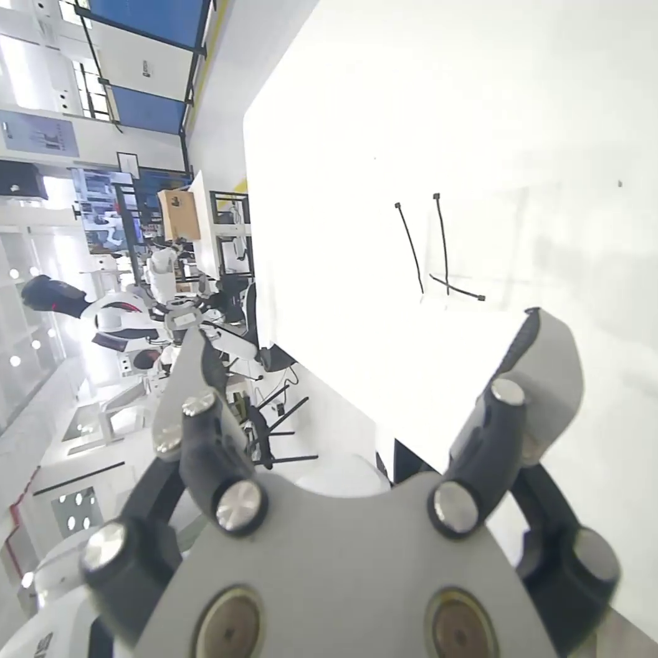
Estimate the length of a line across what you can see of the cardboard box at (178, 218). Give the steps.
Physical size ≈ 27.3 cm
Edge pixels: (174, 190), (182, 237)
Apparent size = sqrt((182 - 174)^2 + (237 - 190)^2) = 48 px
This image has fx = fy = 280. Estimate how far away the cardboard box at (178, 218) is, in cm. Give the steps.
Depth = focal length * physical size / apparent size = 280 * 27.3 / 48 = 159.2 cm
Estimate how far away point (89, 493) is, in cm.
398.2
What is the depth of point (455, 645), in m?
0.041
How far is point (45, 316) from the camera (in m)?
4.163
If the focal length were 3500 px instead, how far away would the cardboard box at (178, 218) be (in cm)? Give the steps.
Depth = focal length * physical size / apparent size = 3500 * 27.3 / 48 = 1990.6 cm
